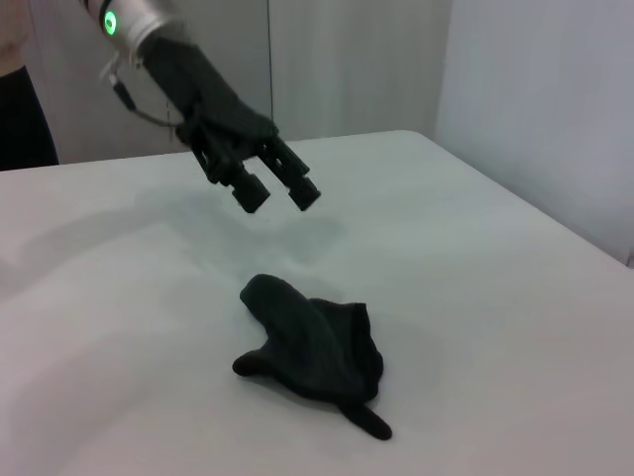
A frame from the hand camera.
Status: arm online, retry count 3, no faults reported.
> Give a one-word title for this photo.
Robotics
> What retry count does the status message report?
The status message reports a retry count of 3.
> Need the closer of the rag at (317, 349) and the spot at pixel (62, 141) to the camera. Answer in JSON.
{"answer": "rag at (317, 349)"}
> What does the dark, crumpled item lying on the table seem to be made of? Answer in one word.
Fabric
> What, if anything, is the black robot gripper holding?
The gripper isn't holding anything.
